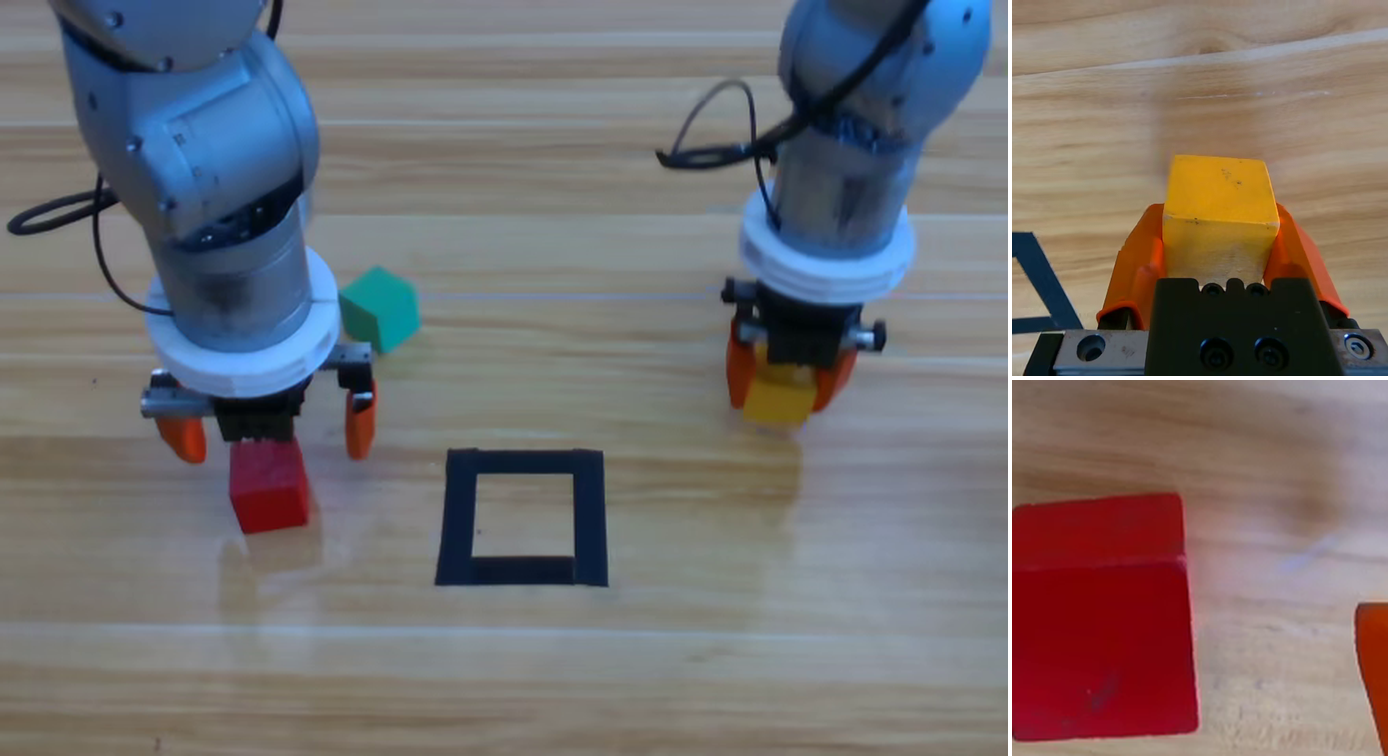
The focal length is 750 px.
- At what distance from the camera does the point at (1134, 671) appear? A rough figure will do. Write numbers in words.
- fifteen centimetres
- Report the depth value at the point at (1356, 743). A rough figure will do. Write numbers in words.
- twenty-one centimetres
- Which is nearer in depth, the red cube @ (1092, 616) or the point at (1284, 447)?
- the red cube @ (1092, 616)
